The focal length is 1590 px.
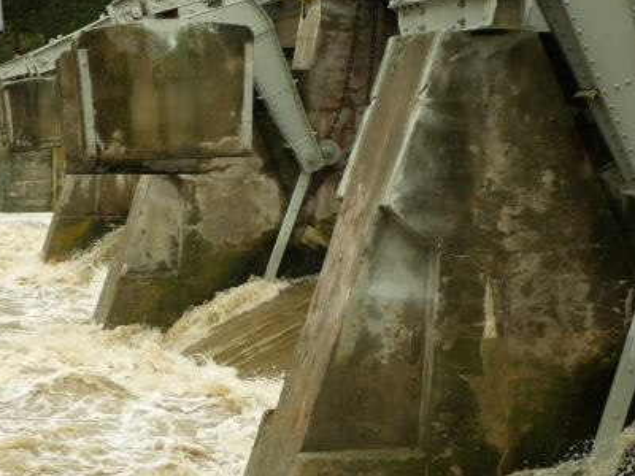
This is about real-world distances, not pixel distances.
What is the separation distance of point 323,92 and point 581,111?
23.4 feet

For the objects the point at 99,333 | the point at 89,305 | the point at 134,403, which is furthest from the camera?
the point at 89,305

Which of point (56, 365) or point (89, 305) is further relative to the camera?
point (89, 305)

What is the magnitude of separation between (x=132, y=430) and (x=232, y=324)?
324cm

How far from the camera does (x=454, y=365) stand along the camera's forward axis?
7439mm

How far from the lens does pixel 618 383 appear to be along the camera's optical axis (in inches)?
300

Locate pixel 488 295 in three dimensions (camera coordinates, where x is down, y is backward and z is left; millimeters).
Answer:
(271, -7483, -796)

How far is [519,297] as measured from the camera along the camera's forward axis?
7536 millimetres

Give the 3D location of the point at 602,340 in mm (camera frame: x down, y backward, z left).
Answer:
(490, -7681, -1362)

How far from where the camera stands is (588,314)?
25.1ft

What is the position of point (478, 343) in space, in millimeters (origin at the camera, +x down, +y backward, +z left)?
(493, -7469, -751)

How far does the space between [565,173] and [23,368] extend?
6468 mm

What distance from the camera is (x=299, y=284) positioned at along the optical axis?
1424 centimetres

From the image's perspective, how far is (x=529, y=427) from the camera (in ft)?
24.8

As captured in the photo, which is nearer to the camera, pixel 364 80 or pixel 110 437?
pixel 110 437

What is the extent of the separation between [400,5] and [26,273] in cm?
1256

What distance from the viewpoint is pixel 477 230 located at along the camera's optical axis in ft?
24.5

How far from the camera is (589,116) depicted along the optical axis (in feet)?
25.4

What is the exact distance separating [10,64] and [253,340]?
17.1 m

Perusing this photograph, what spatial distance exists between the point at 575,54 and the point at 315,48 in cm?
749

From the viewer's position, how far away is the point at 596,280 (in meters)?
7.66

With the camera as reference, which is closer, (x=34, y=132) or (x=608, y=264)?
(x=608, y=264)

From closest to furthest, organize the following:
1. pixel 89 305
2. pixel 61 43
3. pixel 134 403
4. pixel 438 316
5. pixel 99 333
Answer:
pixel 438 316
pixel 134 403
pixel 99 333
pixel 89 305
pixel 61 43
